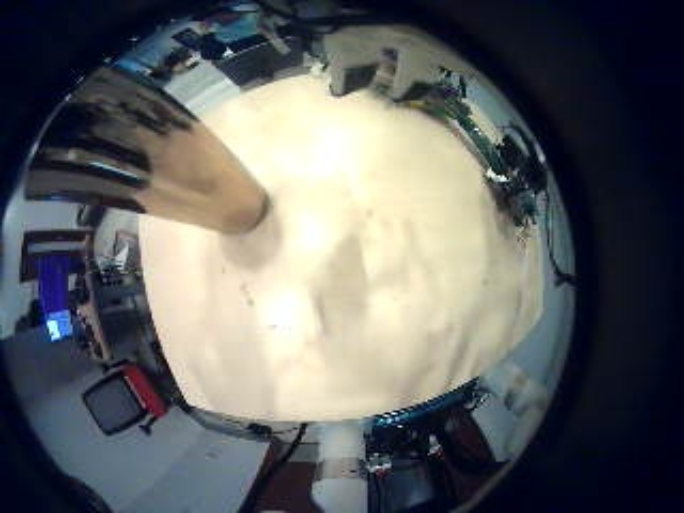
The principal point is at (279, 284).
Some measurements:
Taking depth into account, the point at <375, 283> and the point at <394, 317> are 2.5 inches apart.
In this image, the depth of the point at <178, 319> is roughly 12.5 inches.
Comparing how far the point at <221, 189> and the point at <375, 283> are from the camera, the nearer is the point at <221, 189>.
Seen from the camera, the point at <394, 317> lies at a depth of 8.2 inches.
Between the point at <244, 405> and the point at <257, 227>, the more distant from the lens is the point at <244, 405>.
